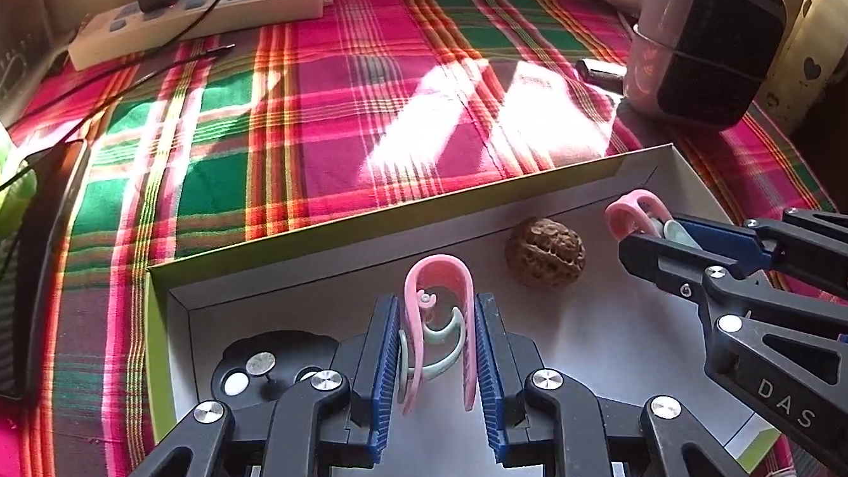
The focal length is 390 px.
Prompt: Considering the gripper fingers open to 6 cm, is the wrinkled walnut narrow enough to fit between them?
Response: Yep

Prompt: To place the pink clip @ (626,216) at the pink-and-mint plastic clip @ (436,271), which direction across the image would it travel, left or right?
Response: Left

